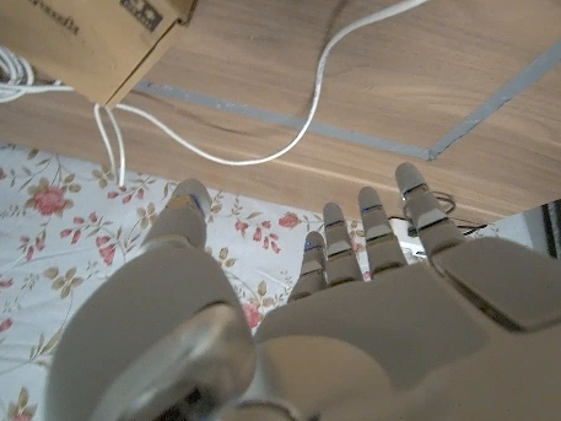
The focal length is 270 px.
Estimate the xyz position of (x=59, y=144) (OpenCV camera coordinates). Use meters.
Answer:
(-0.414, -0.113, 0.527)

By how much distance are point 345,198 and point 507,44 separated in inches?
12.56

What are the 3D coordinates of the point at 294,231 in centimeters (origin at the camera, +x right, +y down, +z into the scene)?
(2.9, 4.1, 56.5)

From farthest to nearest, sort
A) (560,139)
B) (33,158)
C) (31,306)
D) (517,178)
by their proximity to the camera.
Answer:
(33,158) > (31,306) > (517,178) > (560,139)

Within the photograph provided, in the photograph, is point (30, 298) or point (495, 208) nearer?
point (495, 208)

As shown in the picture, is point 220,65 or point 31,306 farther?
point 31,306

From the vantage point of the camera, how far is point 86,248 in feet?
1.707

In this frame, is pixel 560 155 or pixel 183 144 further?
pixel 183 144

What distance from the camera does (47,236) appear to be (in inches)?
20.56

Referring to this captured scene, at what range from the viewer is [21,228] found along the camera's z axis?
524mm

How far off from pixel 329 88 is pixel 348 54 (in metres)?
0.043

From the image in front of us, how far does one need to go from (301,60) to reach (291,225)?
343 millimetres

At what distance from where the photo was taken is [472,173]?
14.45 inches

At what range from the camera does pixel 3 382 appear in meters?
0.440

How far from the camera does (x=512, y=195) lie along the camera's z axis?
1.295 feet

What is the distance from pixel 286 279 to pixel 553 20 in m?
0.455

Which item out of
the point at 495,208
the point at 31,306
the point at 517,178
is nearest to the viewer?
the point at 517,178

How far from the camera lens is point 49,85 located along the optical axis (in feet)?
1.220

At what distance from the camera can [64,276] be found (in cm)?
50.1

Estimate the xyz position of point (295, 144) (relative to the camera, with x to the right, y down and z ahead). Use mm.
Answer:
(22, -86, 391)

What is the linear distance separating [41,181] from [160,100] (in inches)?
14.92

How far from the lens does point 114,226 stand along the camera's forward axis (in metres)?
0.538

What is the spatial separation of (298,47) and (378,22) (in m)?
0.072
